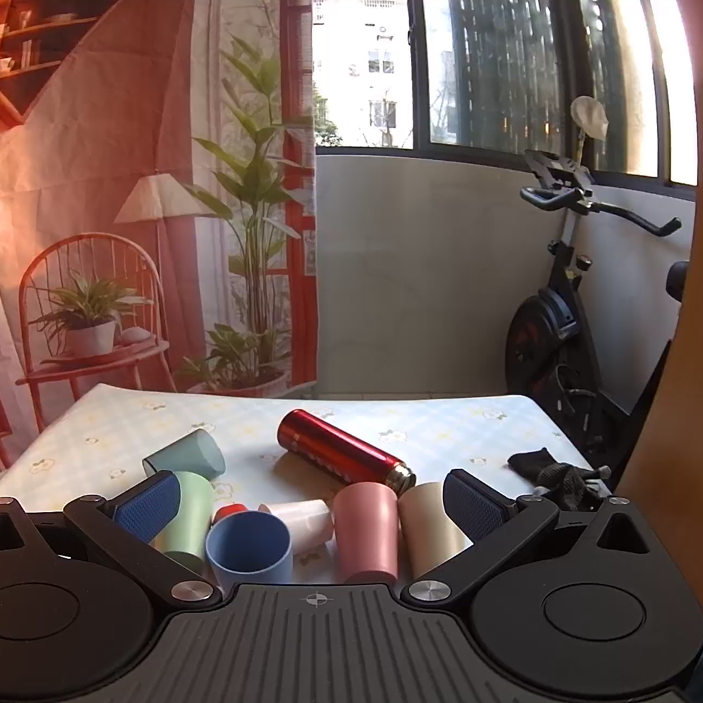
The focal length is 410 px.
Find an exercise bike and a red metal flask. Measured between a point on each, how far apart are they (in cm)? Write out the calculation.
Exercise bike: pixel (574, 325), depth ≈ 103.9 cm
Red metal flask: pixel (344, 449), depth ≈ 50.5 cm
Offset in the image plane ≈ 78.9 cm
Depth offset = 103.9 - 50.5 = 53.4 cm
Straight-line distance = sqrt(offset in the image plane^2 + depth offset^2) = sqrt(78.9^2 + 53.4^2) = 95.3 cm
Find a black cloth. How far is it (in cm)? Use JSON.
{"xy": [547, 471], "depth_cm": 47.6}
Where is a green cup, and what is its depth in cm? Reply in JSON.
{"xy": [187, 519], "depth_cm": 38.9}
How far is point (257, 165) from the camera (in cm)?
103.3
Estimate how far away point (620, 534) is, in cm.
6.8
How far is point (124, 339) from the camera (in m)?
1.031
